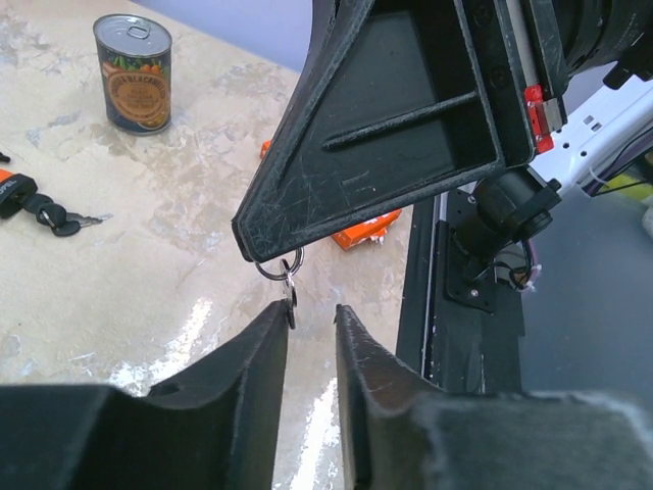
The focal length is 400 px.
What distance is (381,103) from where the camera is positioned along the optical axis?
117 mm

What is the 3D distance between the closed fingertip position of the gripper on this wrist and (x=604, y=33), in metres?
0.157

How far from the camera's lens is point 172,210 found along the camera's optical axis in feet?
1.437

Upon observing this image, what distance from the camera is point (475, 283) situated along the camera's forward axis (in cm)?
50.8

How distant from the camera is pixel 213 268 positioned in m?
0.414

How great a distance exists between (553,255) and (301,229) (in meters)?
0.594

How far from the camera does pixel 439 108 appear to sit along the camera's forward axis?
11.9 cm

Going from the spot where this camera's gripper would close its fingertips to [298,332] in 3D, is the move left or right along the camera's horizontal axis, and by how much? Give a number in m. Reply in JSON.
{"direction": "left", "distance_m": 0.027}

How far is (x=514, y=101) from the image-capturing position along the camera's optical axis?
114mm

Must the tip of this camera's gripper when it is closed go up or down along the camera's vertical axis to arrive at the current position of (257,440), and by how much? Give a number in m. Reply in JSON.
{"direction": "down", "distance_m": 0.020}

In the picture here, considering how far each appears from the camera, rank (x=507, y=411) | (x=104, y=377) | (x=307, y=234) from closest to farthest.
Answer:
(x=507, y=411), (x=307, y=234), (x=104, y=377)

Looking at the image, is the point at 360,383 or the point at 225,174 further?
the point at 225,174

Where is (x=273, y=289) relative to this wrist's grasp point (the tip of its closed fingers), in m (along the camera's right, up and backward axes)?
(-0.055, -0.019, -0.275)

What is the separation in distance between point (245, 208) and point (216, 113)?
494 mm

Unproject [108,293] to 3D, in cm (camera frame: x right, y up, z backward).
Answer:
(-20.8, -4.2, -36.6)

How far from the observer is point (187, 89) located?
0.553 metres

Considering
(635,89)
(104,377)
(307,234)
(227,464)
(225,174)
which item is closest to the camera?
(227,464)

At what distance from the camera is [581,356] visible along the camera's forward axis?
19.64 inches

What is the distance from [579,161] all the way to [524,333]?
214 mm

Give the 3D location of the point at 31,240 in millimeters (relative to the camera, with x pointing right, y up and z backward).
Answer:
(-284, 7, -370)

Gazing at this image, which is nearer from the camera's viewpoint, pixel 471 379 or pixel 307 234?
pixel 307 234

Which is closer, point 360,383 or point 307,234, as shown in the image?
point 360,383

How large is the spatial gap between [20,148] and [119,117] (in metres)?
0.104

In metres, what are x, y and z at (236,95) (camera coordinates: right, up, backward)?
(-0.142, 0.224, -0.580)

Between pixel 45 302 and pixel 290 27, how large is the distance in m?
0.543

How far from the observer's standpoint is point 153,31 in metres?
0.432

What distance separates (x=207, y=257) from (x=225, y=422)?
14.71 inches
